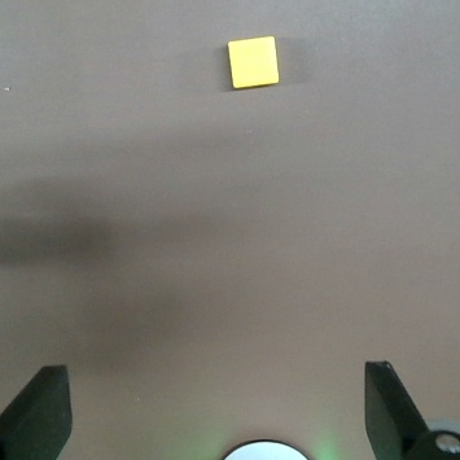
Tell me the sideways distance I'd have to cover to line up with the block.
right 0.019 meters
Is the block still farther away than 0.2 meters along the line the tool tip is pointing?
(A) No (B) Yes
B
